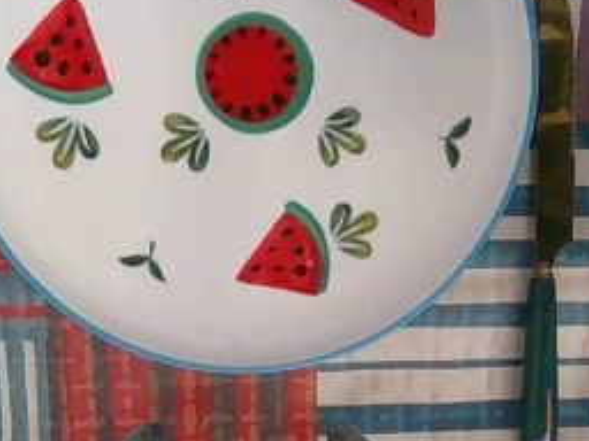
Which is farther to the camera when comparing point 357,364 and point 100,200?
point 357,364

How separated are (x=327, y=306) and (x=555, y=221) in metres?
0.10

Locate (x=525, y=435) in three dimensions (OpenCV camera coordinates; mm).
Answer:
(94, 88, 362)

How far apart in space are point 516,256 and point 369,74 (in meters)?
0.09

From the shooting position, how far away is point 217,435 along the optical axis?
0.35 m

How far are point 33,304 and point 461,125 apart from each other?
0.17m

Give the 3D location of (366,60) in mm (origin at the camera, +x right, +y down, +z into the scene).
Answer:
(26, -57, 337)

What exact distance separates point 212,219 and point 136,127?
0.04 metres

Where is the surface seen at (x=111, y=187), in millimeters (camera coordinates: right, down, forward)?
(-67, -12, 330)

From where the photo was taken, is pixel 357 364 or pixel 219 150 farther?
pixel 357 364

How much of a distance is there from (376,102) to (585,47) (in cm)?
8.5

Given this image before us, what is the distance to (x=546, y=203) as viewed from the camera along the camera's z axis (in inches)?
13.96

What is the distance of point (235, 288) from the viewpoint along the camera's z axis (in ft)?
1.12

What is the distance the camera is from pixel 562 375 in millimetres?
370

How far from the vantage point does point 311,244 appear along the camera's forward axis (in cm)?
34.2

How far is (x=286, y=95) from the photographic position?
33.5 centimetres

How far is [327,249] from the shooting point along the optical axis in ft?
1.13

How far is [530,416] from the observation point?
0.36 metres

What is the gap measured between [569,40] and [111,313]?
0.656ft

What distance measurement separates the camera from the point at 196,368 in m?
0.33
